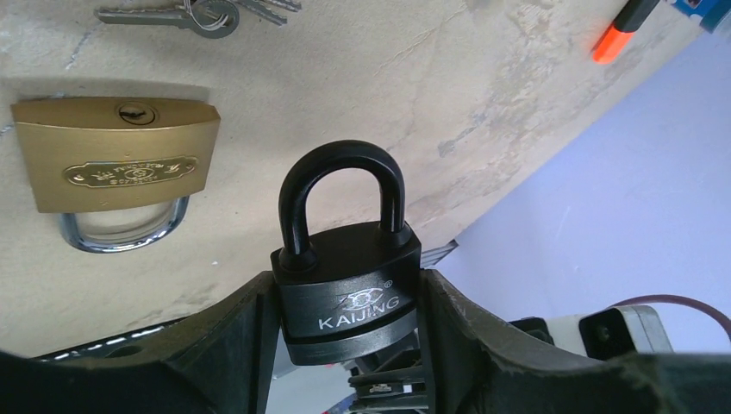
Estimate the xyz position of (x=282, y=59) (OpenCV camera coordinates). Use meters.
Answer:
(-0.041, -0.069, 0.169)

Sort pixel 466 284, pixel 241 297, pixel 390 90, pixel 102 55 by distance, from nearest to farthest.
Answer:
pixel 241 297
pixel 102 55
pixel 390 90
pixel 466 284

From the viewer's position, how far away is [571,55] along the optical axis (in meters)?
0.33

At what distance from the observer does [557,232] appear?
0.66m

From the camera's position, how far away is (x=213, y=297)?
35.4cm

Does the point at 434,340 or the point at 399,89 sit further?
the point at 399,89

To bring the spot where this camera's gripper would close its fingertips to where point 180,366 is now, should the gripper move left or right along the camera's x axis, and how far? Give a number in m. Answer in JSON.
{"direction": "left", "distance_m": 0.025}

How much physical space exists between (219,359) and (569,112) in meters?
0.51

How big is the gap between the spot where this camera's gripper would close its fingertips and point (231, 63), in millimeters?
102

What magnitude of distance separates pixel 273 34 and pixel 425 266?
2.208 feet

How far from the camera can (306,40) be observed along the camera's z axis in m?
0.17

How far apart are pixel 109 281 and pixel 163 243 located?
45 millimetres

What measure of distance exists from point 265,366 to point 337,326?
0.03 m

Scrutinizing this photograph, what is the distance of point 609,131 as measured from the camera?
595 mm

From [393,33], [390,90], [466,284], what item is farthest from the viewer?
[466,284]

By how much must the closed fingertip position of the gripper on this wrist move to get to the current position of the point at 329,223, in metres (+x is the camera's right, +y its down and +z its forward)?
(-0.032, -0.012, 0.207)

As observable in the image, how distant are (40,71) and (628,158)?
69.7 cm

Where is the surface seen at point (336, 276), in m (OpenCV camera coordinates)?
(-0.011, 0.021, 0.119)

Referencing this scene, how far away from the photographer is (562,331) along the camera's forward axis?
0.784 ft

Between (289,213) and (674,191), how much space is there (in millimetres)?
652

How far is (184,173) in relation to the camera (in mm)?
173

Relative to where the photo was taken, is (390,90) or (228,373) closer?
(228,373)

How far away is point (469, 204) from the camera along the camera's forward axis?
582 mm

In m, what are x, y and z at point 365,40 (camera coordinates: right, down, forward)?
(-0.003, -0.086, 0.186)

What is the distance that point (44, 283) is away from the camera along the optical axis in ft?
0.68

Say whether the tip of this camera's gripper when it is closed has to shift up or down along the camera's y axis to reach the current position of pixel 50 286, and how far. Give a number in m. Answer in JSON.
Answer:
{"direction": "down", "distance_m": 0.019}

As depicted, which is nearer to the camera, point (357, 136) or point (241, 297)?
point (241, 297)
